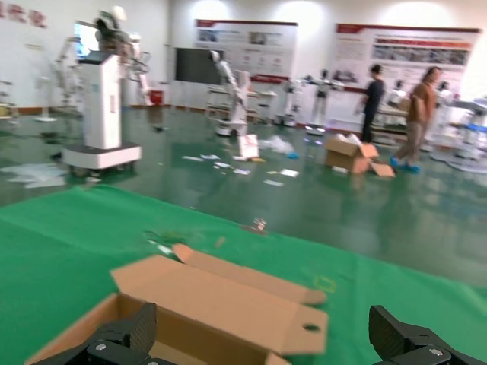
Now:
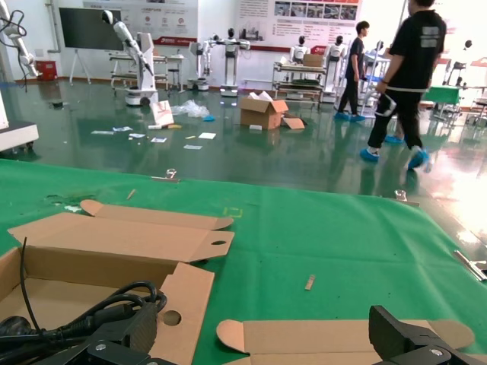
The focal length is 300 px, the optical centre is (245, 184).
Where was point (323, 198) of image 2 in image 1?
[432, 283]
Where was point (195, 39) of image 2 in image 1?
[287, 78]
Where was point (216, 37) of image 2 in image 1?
[309, 77]
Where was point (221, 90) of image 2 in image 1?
[307, 128]
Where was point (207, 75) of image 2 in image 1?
[295, 112]
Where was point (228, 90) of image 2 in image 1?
[314, 129]
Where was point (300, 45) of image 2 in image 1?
[396, 88]
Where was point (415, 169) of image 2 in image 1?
out of view
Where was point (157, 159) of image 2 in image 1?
[237, 189]
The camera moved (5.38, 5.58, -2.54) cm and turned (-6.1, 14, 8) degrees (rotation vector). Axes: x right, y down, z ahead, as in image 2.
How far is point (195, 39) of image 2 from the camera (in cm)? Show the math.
Same point in image 1: (287, 78)
Lens distortion: small
Corrected for the turn = (287, 78) rotated by (6.1, -14, -8) degrees = (195, 40)
Shift in y = 40 − 39 = 1 px, too small to triangulate
Depth by eye ≈ 556.3 cm
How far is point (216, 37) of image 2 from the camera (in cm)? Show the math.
Same point in image 1: (309, 77)
Lens distortion: small
Corrected for the turn = (309, 77) rotated by (6.1, -14, -8) degrees = (218, 38)
Shift in x = 218 − 216 = 2 px, too small to triangulate
Depth by eye ≈ 554.7 cm
